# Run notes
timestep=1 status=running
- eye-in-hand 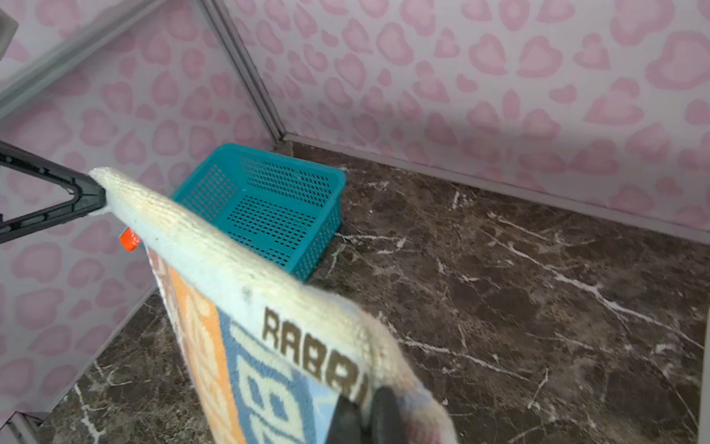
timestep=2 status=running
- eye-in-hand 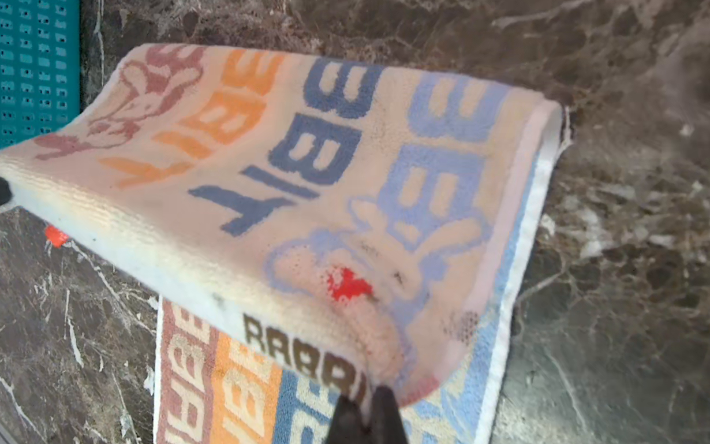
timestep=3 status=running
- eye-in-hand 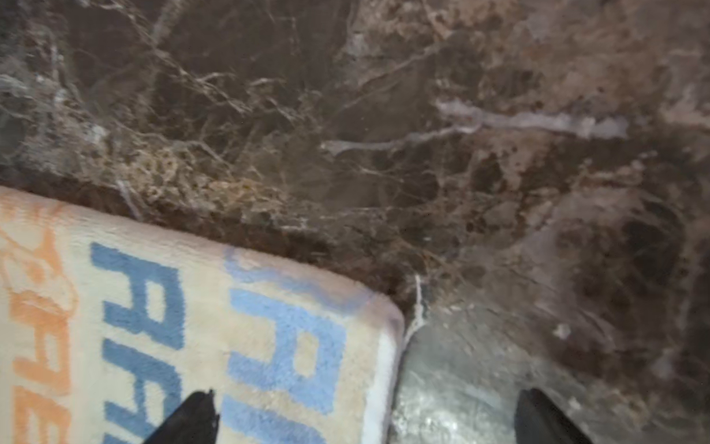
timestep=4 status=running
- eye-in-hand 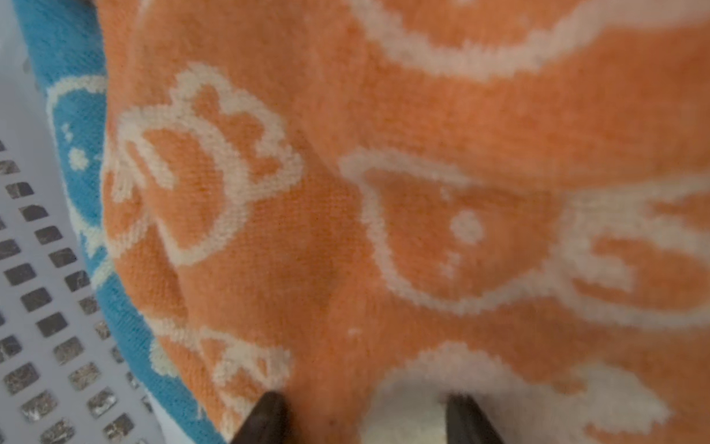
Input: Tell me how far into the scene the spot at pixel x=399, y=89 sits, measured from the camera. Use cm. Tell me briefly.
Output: Roughly 5.9 cm.
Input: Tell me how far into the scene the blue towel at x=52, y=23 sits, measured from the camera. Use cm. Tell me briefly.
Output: 10.3 cm from the camera.
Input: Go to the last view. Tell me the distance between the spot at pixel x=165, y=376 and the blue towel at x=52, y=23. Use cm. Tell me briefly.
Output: ~10.4 cm
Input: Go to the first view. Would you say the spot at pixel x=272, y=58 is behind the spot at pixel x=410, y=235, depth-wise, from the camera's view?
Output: yep
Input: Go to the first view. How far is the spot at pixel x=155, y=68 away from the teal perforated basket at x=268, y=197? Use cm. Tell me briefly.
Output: Estimated: 32.3 cm.
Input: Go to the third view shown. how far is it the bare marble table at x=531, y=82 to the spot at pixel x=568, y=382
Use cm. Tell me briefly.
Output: Around 7.7 cm, point to point.
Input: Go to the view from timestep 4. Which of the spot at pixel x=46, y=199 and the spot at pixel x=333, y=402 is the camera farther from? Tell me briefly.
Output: Farther: the spot at pixel x=46, y=199
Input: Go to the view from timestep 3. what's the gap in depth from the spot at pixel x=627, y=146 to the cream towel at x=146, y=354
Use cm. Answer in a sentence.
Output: The cream towel at x=146, y=354 is farther by 6.0 cm.
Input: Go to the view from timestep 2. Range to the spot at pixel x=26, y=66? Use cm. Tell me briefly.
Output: Close to 30.5 cm.
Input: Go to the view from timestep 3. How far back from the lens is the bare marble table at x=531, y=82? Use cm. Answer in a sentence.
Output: That's 9.7 cm.
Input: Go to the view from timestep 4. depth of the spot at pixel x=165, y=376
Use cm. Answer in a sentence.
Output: It's 13.5 cm away.
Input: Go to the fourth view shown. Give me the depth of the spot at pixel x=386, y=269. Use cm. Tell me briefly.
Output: Close to 8.0 cm.
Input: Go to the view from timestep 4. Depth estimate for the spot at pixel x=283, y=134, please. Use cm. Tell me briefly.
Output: 7.8 cm.
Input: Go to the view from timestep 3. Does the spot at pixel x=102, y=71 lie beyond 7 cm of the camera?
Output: yep
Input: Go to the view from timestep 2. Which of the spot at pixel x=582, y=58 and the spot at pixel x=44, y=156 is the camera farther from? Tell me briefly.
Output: Probably the spot at pixel x=44, y=156.
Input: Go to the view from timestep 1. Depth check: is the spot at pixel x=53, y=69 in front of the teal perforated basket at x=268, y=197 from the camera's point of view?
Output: yep
